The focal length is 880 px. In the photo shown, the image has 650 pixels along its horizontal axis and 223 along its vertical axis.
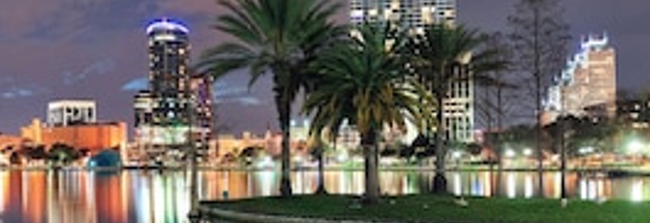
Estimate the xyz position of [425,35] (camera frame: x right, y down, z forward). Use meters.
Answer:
(5.07, -3.87, 45.54)

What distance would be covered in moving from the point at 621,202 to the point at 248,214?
14109mm

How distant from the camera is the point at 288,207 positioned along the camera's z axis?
36.9m

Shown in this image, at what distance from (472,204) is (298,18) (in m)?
12.5

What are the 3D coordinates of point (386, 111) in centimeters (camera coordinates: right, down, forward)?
(257, 1, 3773)

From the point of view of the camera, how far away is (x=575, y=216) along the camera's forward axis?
2935cm

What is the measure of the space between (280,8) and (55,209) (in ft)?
57.6

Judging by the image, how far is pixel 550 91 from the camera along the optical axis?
45.7 meters

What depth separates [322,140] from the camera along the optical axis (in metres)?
43.3

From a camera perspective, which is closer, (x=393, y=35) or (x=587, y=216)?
(x=587, y=216)

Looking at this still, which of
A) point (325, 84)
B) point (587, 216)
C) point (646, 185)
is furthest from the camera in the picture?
point (646, 185)

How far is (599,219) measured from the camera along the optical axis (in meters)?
28.6

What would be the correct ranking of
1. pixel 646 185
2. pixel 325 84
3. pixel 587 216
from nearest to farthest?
pixel 587 216
pixel 325 84
pixel 646 185

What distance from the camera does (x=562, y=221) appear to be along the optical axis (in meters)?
28.6

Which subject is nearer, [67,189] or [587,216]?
[587,216]

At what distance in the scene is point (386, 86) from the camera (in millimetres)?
37792

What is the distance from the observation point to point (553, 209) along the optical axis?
31.4 meters

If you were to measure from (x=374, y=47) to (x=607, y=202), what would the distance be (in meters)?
11.5

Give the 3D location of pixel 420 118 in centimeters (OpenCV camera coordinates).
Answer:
(418, 33, 3930)

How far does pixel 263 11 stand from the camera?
41021mm

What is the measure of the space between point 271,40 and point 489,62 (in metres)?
11.8

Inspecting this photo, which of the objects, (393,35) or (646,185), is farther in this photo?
(646,185)

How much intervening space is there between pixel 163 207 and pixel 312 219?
1749 cm
